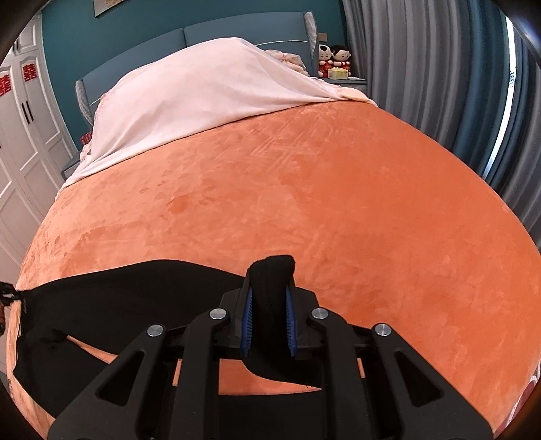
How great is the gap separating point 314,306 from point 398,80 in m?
1.431

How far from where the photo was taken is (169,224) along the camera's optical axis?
15.16 inches

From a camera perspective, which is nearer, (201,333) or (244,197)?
(201,333)

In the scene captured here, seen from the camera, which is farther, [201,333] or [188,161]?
[188,161]

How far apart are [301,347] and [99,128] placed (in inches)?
48.37

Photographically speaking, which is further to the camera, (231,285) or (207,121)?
(207,121)

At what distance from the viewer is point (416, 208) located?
0.328 meters

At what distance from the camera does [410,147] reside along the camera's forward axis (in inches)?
18.99

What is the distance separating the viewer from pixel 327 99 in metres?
0.785

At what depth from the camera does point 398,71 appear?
84.0cm

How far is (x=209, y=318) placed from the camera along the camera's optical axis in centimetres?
7.5

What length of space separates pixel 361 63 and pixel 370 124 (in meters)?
1.163

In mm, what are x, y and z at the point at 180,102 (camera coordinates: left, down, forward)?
(335, -453, 661)

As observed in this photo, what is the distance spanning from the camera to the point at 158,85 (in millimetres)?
636

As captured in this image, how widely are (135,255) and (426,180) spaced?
2.130 feet

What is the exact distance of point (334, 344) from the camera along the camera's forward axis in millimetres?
60

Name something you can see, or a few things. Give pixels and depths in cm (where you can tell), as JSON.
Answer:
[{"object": "bed", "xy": [304, 190], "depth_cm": 40.1}, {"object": "padded headboard", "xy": [236, 27]}]

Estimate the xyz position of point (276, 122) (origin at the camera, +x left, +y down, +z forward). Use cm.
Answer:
(-2.9, -34.0, 66.8)
